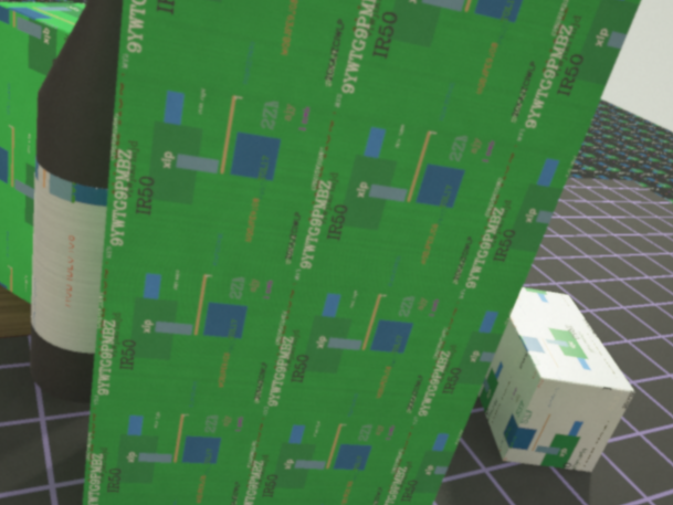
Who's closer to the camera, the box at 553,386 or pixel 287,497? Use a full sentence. Between the box at 553,386 and pixel 287,497, the one that comes first in depth is pixel 287,497.
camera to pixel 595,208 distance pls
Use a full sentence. The camera is separated from pixel 595,208 by 1.014 metres.
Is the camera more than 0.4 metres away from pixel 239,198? no
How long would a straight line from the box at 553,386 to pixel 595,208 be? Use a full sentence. Taking depth into account, the box at 553,386 and pixel 595,208 are 0.645 metres apart.
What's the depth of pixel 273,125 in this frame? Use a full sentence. Looking through the camera, pixel 273,125 is about 0.267 metres away.
